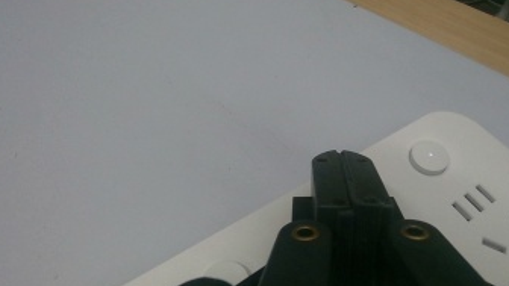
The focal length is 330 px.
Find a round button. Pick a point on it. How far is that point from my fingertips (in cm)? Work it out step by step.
Where the fingertips would meet: at (328, 185), depth ≈ 11.2 cm
Round button: at (429, 155), depth ≈ 12.2 cm
Forward = object depth - fingertip depth = 12.2 - 11.2 = 1.0 cm
Right of the fingertips ≈ 3.9 cm
Down from the fingertips ≈ -1.1 cm
Distance = √(forward² + right² + down²) = √(1.0² + 3.9² + (-1.1)²) = 4.2 cm
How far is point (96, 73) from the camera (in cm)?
17.8
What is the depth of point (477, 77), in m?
0.196
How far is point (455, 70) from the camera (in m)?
0.199
